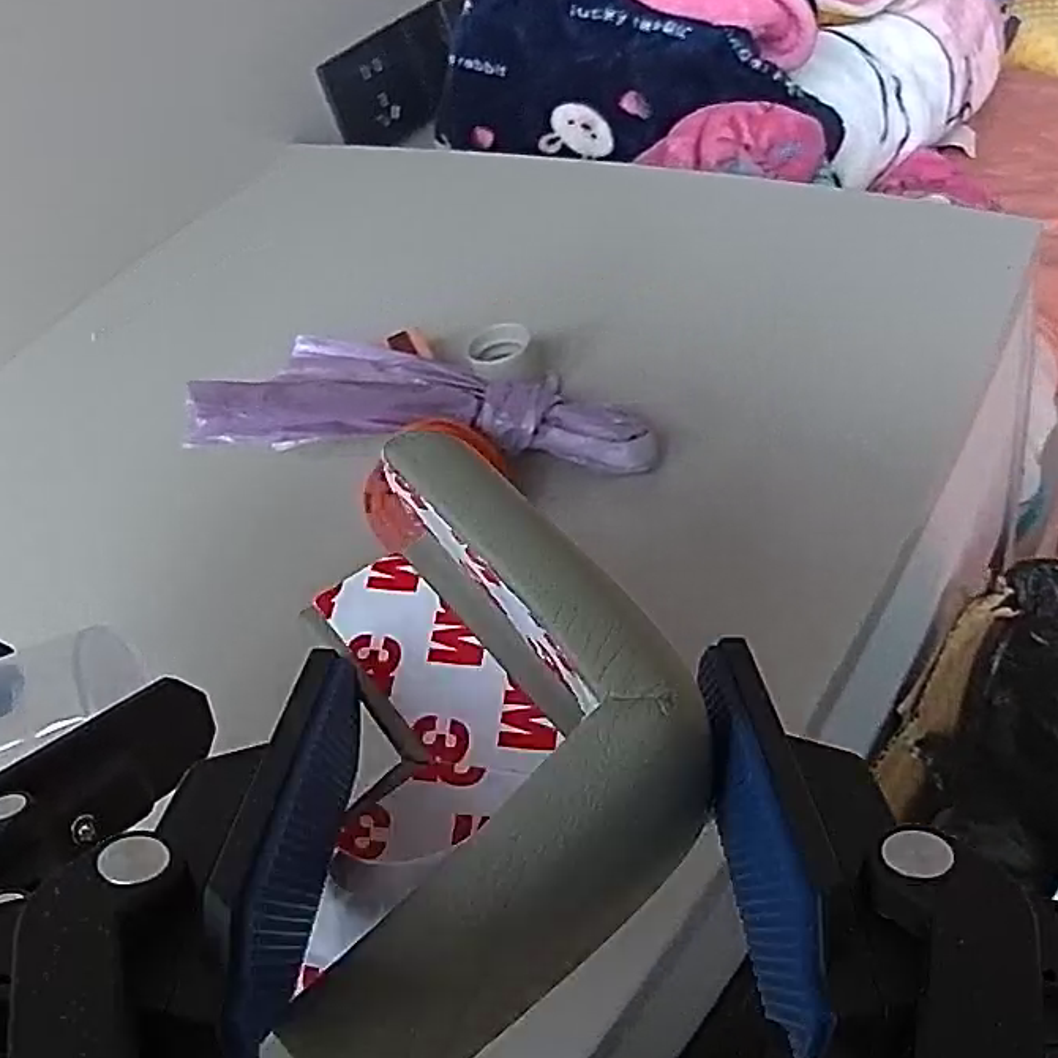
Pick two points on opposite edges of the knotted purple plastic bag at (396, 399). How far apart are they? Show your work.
Real size: about 14.4 cm
Edge pixels: (188, 386), (640, 416)
Size in pixels = sqrt((640 - 188)^2 + (416 - 386)^2) = 453 px
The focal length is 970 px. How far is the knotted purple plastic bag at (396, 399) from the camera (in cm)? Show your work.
Distance from the camera = focal length * real size / size in pixels = 970 * 14.4 / 453 = 30.8 cm
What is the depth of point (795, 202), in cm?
41.4
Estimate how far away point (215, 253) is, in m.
0.54
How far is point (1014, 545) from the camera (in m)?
0.53
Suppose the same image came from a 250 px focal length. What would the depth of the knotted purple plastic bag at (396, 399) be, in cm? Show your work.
Distance from the camera = focal length * real size / size in pixels = 250 * 14.4 / 453 = 7.9 cm
